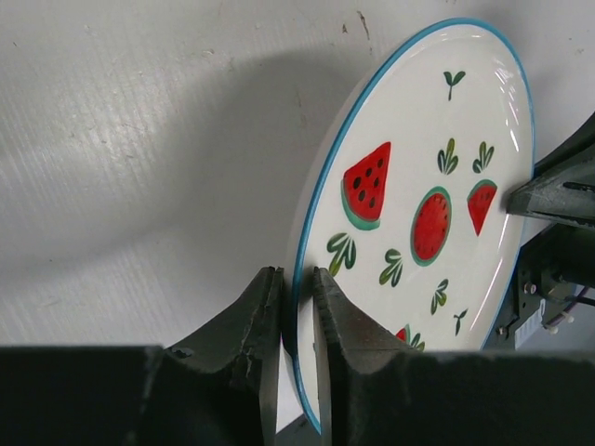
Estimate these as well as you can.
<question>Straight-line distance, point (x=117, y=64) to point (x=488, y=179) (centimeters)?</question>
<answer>20.6</answer>
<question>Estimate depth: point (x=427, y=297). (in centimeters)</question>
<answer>22.2</answer>
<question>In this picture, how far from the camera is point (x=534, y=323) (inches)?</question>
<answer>19.0</answer>
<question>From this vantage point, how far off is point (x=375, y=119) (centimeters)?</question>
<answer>15.6</answer>
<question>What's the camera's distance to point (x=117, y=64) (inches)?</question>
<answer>7.1</answer>
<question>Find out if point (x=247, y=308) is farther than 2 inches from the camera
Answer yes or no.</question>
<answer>yes</answer>
